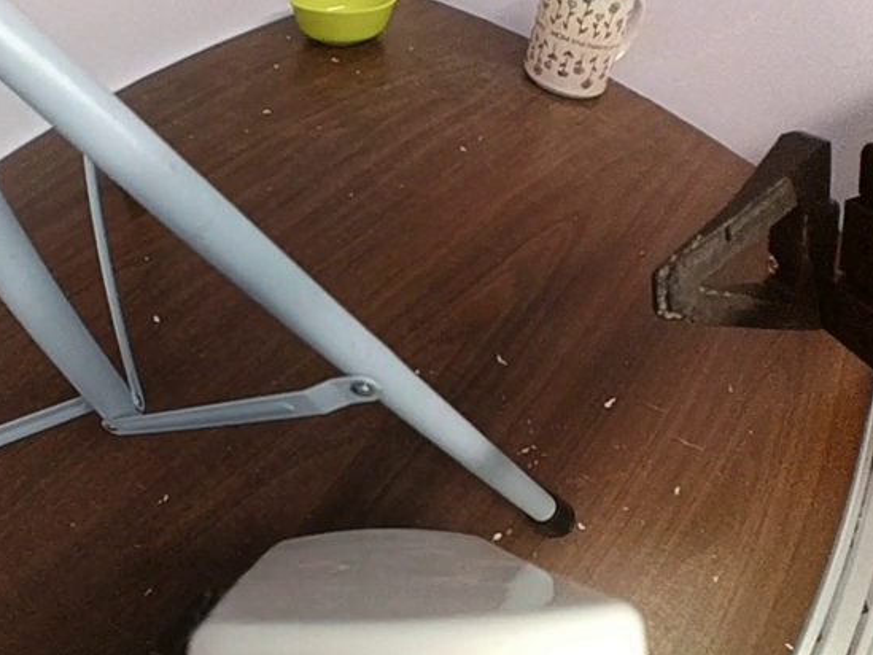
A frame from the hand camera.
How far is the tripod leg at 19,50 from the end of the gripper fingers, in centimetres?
13.1 cm

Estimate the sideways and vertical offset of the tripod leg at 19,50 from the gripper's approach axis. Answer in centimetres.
left 7.1 cm, up 10.7 cm

